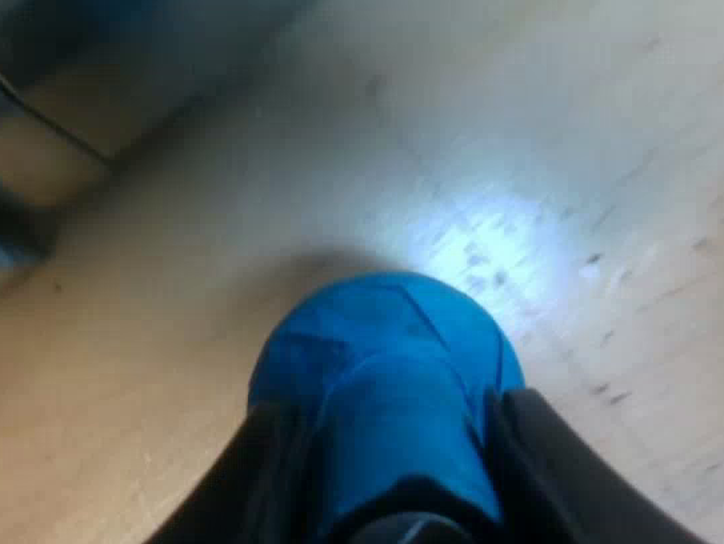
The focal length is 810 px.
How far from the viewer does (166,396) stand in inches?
7.12

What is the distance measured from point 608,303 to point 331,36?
0.285 feet

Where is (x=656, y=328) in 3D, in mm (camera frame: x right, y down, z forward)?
(69, 13, 189)

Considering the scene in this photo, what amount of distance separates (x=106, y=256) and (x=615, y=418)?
0.398ft

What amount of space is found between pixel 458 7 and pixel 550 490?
0.398ft

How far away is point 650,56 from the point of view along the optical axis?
0.182 m

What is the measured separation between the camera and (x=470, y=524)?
0.083 m

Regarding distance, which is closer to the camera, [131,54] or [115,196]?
[131,54]

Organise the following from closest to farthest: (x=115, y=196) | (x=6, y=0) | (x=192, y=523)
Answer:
(x=192, y=523) < (x=6, y=0) < (x=115, y=196)

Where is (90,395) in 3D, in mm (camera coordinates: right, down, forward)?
(-60, 27, 179)

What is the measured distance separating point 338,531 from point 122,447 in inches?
4.43

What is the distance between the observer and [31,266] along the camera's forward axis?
17.0 centimetres

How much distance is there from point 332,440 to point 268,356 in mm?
38

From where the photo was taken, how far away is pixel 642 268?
0.614 feet

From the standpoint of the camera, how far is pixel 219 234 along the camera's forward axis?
17.8 centimetres

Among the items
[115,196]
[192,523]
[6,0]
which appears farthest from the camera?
[115,196]

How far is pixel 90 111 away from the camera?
0.135 metres

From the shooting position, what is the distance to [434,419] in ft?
0.323

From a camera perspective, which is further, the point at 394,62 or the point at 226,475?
the point at 394,62

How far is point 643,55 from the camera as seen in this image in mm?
182

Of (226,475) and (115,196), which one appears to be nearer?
(226,475)

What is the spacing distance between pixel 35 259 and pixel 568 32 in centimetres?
12.4

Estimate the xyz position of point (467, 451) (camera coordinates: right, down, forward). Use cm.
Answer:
(1.2, 2.1, 9.4)
